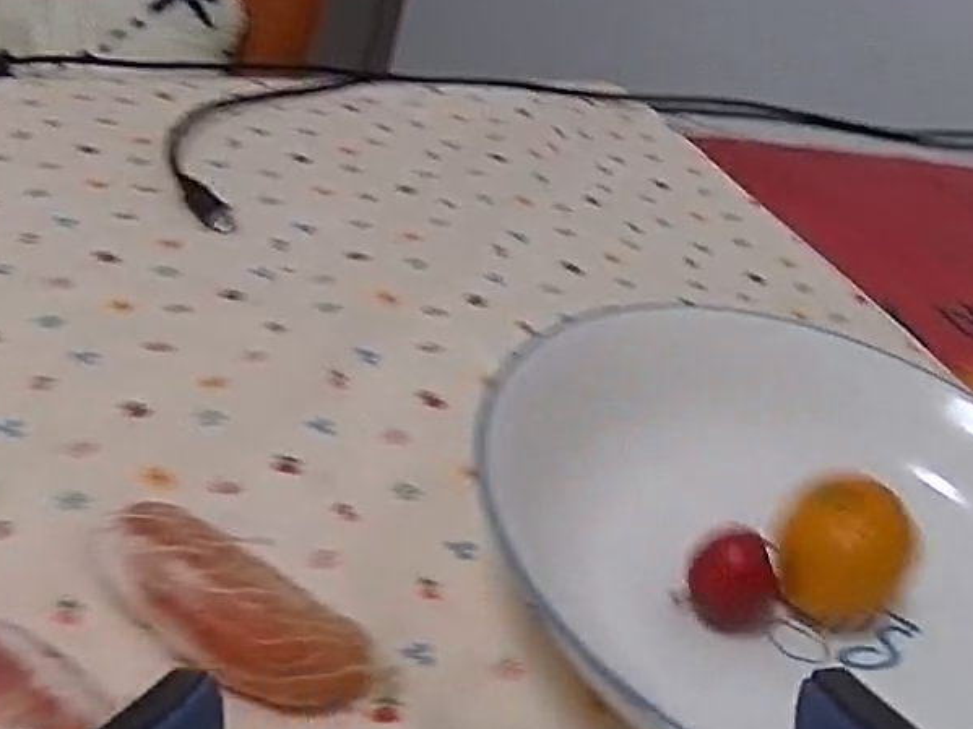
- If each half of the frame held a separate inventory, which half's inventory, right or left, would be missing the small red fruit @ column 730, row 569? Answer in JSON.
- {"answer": "left"}
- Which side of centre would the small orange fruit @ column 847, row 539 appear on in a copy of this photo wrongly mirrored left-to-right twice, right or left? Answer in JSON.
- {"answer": "right"}
